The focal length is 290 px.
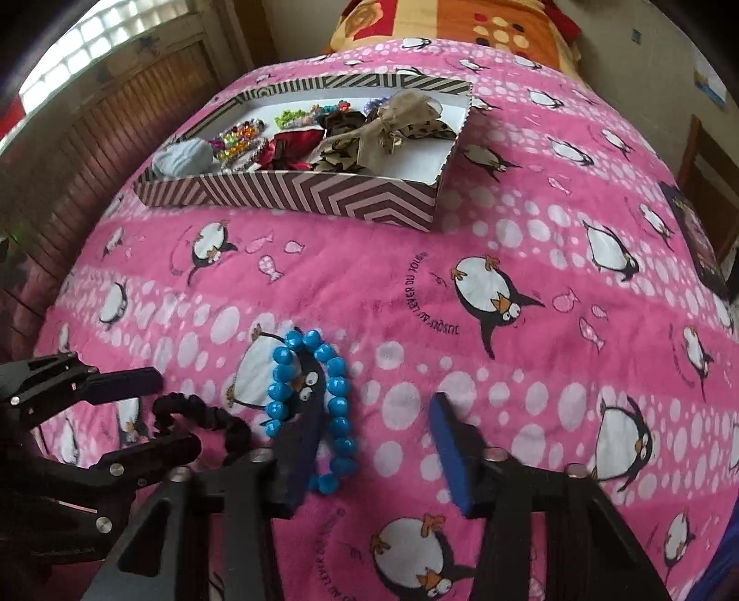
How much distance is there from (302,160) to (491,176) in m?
0.16

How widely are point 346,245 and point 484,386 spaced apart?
0.357 ft

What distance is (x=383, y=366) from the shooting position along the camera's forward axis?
0.13 metres

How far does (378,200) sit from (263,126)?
246mm

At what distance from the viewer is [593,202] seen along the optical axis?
0.552ft

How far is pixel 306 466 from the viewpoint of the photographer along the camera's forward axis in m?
0.08

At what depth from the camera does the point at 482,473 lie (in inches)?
2.80

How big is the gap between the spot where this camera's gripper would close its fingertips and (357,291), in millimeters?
60

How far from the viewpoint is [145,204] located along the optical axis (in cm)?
22.9

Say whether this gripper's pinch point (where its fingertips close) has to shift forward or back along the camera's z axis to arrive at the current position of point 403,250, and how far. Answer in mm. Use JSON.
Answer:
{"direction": "forward", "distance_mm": 29}

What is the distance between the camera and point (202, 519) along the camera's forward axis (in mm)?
58

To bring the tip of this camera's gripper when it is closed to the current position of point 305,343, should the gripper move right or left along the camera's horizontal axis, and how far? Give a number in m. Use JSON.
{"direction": "left", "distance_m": 0.033}

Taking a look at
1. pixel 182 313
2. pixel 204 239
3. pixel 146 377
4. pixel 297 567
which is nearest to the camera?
pixel 297 567

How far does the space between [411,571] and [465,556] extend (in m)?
0.02

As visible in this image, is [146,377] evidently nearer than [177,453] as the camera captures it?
No

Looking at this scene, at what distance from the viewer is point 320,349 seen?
13.3cm

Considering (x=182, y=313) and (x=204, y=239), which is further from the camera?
(x=204, y=239)

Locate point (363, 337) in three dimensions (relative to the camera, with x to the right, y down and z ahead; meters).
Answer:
(-0.004, 0.005, 0.139)

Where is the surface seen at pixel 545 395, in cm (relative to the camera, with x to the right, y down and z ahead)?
(8.2, 3.2, 11.5)

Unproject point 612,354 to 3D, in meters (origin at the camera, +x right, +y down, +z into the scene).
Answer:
(0.136, 0.015, 0.118)

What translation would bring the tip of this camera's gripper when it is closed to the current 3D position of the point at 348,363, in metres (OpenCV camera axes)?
(-0.012, -0.020, 0.005)

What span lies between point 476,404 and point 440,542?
64 mm

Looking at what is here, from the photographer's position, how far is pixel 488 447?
8.0cm

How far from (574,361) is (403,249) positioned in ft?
0.37

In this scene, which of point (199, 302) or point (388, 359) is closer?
point (388, 359)

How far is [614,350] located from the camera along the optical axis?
119 mm

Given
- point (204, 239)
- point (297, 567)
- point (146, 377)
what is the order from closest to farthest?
point (297, 567)
point (146, 377)
point (204, 239)
